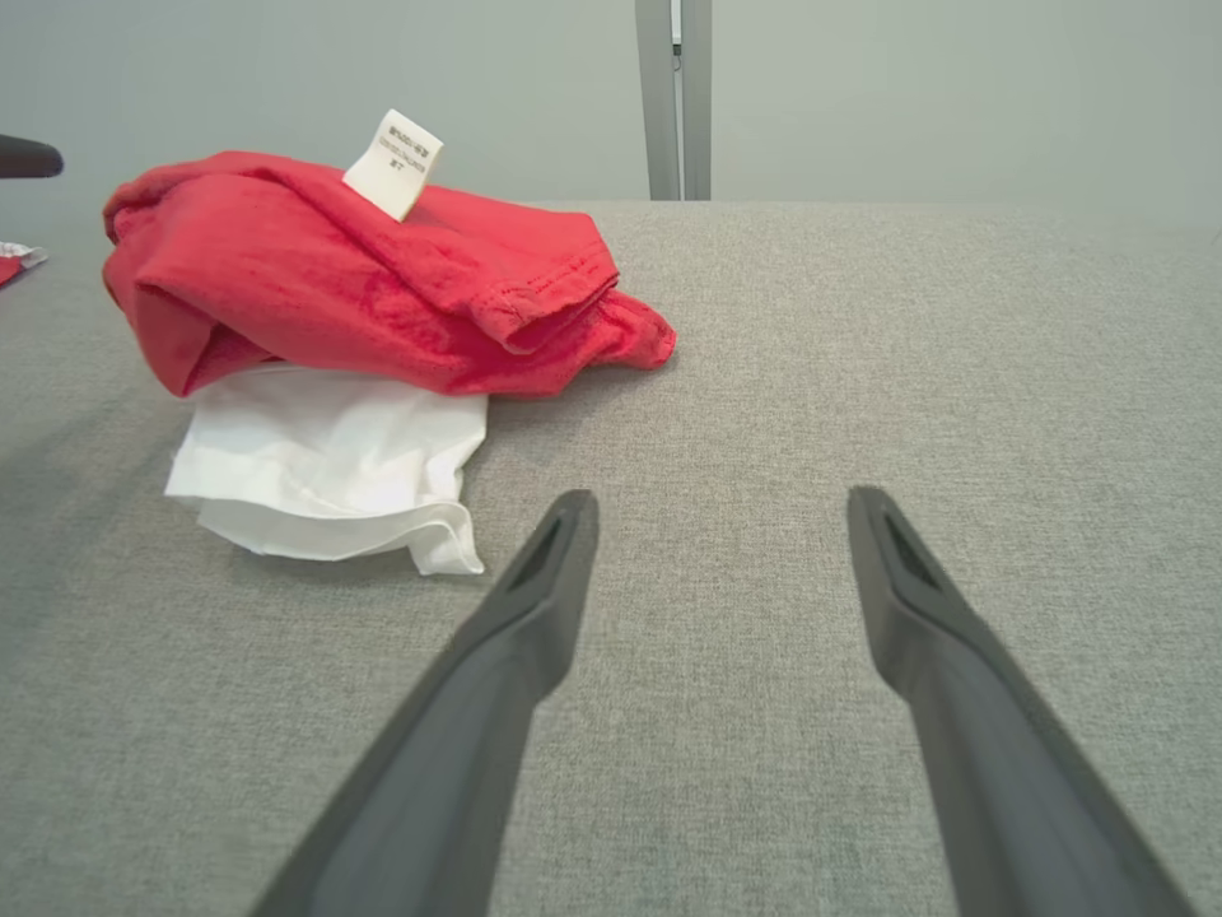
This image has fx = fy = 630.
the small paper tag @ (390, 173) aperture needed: 24 mm
